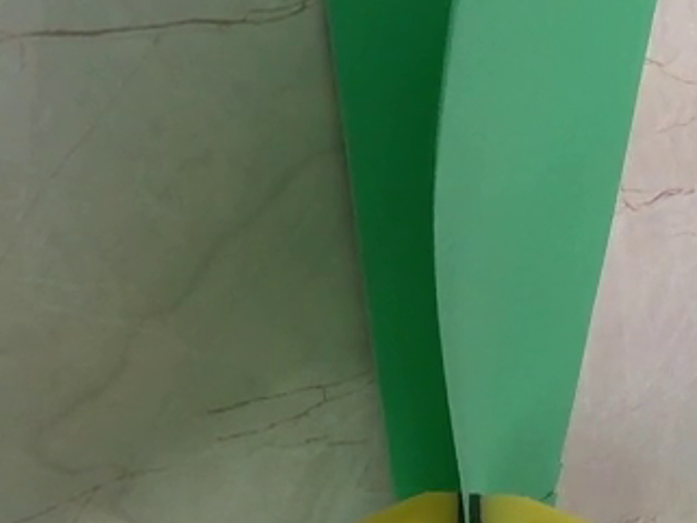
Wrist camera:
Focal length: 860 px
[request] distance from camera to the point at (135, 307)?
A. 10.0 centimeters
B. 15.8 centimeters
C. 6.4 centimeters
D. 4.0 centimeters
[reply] A. 10.0 centimeters
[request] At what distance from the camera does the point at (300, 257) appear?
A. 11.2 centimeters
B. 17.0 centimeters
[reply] A. 11.2 centimeters
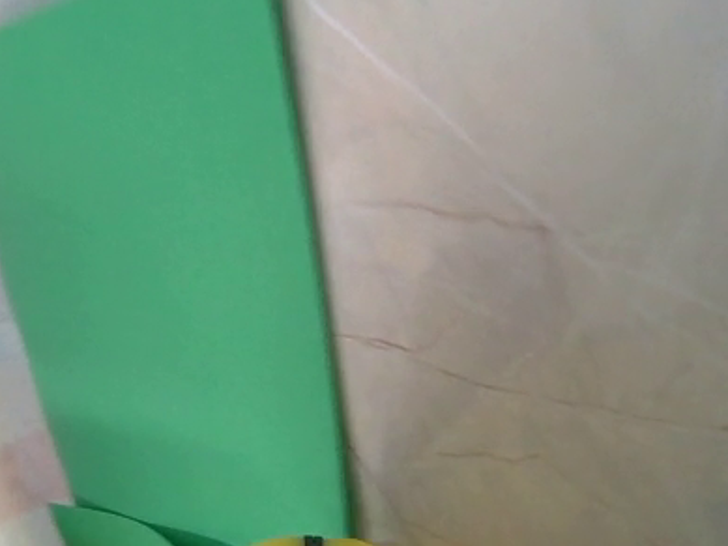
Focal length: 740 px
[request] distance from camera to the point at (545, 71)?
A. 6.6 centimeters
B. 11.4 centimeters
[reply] A. 6.6 centimeters
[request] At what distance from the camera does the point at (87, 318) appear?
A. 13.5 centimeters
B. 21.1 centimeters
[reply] A. 13.5 centimeters
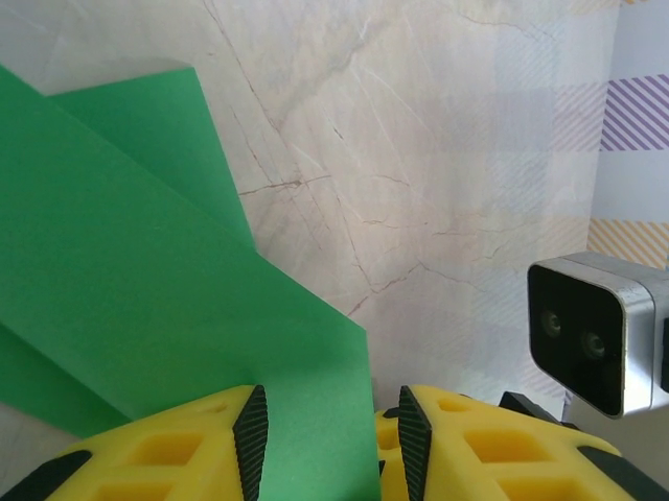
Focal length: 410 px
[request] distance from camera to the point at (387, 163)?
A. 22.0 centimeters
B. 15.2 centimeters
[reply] B. 15.2 centimeters
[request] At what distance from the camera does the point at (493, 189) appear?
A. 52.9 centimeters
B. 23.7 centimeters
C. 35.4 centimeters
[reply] B. 23.7 centimeters
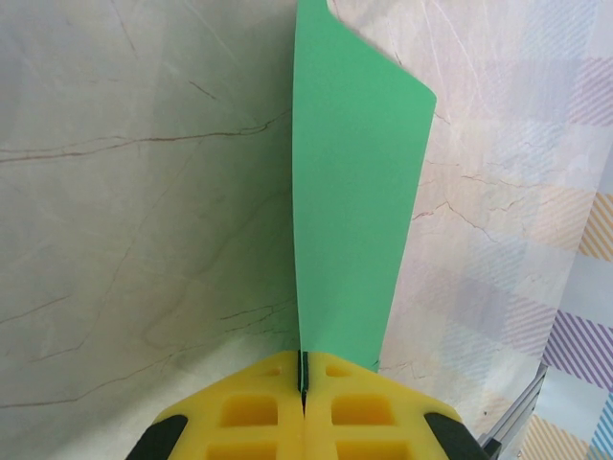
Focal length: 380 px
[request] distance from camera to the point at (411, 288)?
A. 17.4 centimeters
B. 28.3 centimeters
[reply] A. 17.4 centimeters
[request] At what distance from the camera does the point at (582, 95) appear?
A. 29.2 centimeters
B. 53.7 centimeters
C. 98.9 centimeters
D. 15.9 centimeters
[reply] A. 29.2 centimeters
